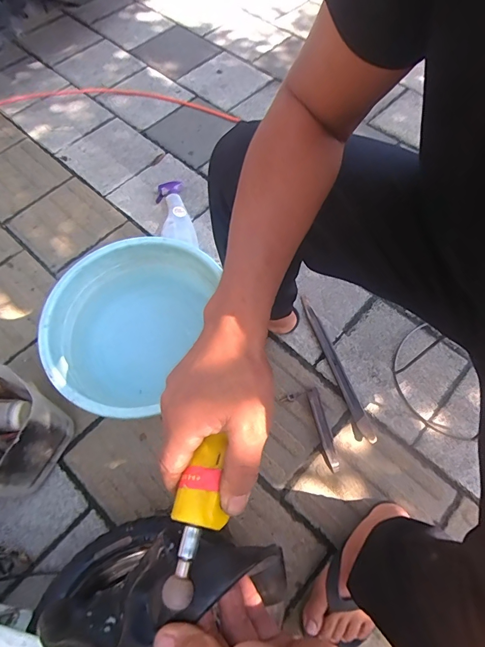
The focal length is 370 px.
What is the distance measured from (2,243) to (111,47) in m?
0.816

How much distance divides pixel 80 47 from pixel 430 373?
1.508m

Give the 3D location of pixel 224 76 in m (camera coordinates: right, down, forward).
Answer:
(-0.058, -0.818, 1.232)

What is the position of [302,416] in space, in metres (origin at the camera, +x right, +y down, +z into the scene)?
(0.126, 0.194, 0.777)

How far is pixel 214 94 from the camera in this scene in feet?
3.933

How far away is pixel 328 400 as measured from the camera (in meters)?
0.797

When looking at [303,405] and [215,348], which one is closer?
[215,348]

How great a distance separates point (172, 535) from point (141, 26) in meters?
1.601

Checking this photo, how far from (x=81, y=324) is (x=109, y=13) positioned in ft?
3.938

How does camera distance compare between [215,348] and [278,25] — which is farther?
[278,25]

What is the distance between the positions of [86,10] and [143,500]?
1.483 metres

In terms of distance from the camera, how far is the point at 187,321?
2.829 feet

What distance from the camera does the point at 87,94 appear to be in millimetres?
1166

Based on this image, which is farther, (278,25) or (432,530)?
(278,25)

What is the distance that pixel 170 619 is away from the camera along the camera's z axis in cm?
27.6

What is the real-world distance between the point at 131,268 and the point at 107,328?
0.141 m

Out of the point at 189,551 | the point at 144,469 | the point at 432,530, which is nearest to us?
the point at 189,551

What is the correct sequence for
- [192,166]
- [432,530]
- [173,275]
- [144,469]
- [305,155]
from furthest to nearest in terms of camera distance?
[192,166], [173,275], [144,469], [432,530], [305,155]

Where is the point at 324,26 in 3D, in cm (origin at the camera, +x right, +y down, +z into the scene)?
(6.1, -21.9, 27.4)

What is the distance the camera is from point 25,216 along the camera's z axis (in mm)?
994

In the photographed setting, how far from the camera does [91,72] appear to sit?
1206 millimetres

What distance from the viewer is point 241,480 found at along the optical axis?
279 millimetres

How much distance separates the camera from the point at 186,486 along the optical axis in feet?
0.972
